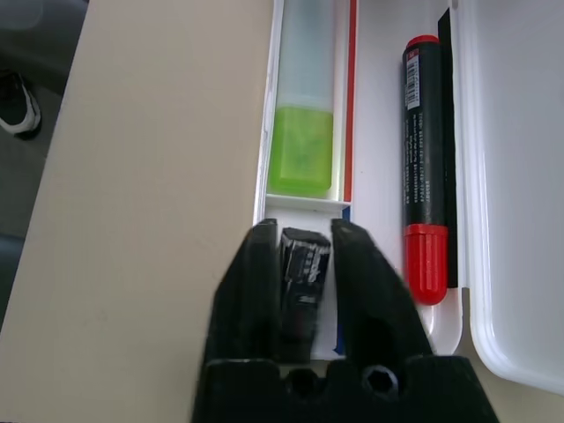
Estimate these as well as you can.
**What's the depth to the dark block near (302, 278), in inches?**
4.2 inches

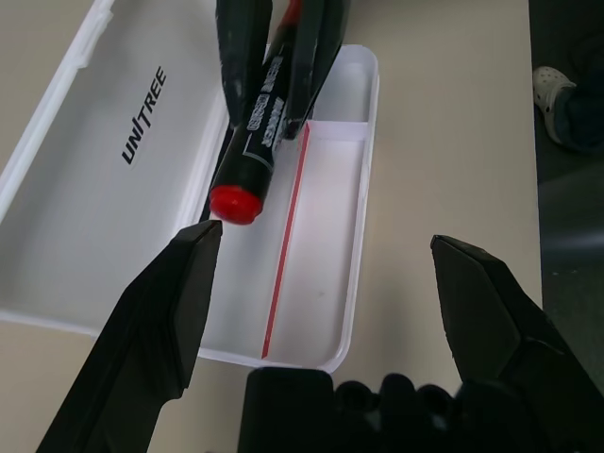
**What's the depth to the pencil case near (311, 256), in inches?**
7.6 inches

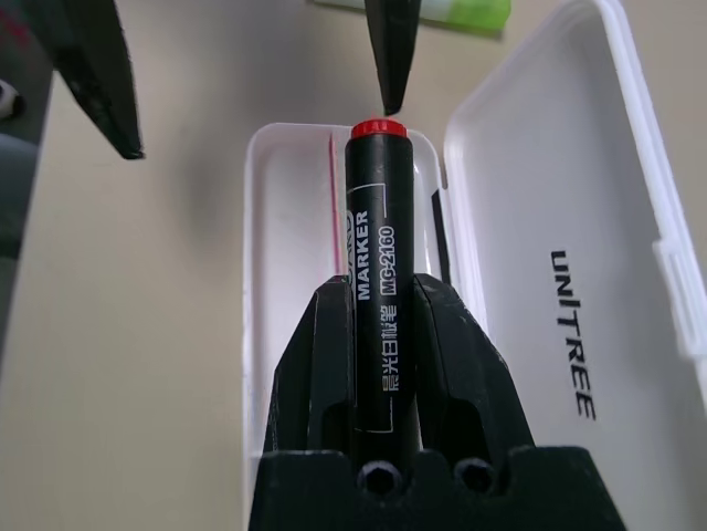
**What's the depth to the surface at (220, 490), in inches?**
6.5 inches

